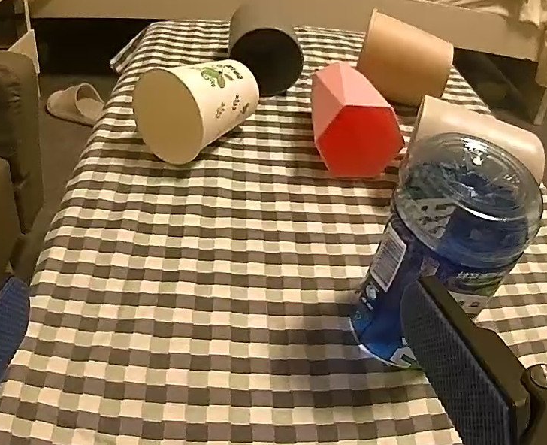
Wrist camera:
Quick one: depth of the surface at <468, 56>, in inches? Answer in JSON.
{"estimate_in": 70.8}

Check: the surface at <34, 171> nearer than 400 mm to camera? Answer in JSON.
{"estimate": false}

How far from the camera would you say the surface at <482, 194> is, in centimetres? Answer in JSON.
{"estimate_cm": 17.7}

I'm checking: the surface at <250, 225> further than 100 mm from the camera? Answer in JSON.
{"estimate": true}

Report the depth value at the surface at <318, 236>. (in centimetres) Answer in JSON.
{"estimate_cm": 30.1}

